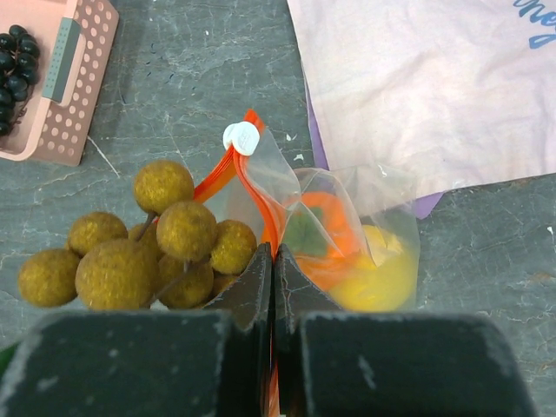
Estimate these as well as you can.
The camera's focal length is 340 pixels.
Prompt: Estimate how far the surface at (x=250, y=307) lies from the surface at (x=377, y=270) in the physical scene. Give it in mm.
Response: 283

Prompt: How far back from the lens is the surface at (x=549, y=113)? Give it in mm.
Response: 334

Prompt: what is distance of the surface at (x=250, y=307) to the camera
Give it in mm.
Response: 80

Prompt: If I'm looking through this camera, how far away is the surface at (x=377, y=270)? Give it in mm.
Response: 340

Prompt: How far from the camera would you say the surface at (x=550, y=96) is? Give it in mm.
Response: 333

Prompt: If I drew a straight line from the surface at (x=550, y=96) to the surface at (x=474, y=125), how long would it be? Give it in mm.
Response: 75

